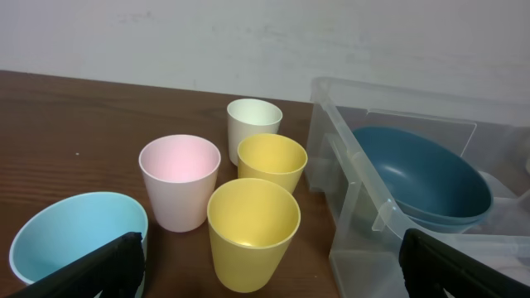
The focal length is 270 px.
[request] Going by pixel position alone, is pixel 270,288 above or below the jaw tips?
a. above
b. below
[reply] b.
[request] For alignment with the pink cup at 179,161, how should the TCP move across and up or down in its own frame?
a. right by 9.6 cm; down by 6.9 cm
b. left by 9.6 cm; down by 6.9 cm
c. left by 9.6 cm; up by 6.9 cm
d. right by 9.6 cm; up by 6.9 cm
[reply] b.
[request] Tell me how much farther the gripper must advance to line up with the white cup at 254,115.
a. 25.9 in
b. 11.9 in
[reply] b.
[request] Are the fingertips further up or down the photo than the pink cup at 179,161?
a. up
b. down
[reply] b.
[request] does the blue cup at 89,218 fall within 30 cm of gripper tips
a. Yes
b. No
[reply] a.
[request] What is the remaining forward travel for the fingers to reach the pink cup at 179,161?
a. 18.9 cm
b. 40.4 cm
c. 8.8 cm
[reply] a.
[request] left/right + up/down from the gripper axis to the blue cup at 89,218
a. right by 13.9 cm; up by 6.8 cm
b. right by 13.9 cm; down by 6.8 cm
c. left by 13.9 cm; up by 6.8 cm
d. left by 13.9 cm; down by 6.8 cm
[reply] d.
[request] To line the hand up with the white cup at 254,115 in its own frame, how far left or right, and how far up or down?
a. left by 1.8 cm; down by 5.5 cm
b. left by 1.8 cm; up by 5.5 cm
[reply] a.
